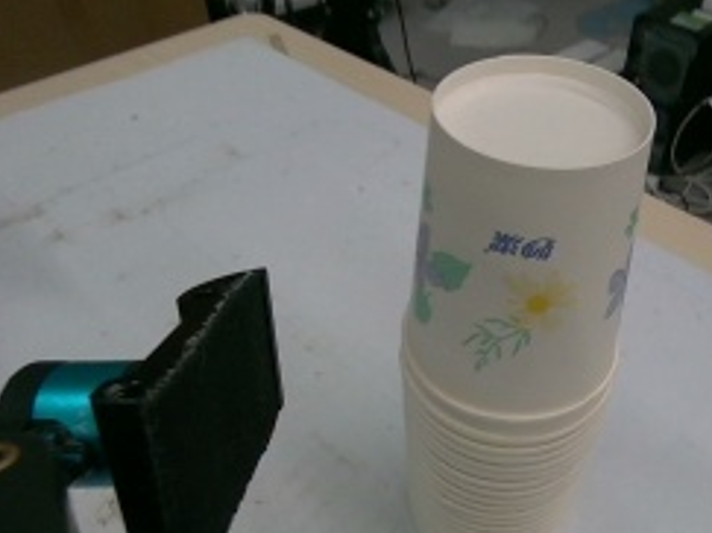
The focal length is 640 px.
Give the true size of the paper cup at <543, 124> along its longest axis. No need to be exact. About 10 cm
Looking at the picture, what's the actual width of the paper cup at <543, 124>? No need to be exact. About 5 cm
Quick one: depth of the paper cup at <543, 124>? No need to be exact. About 16 cm
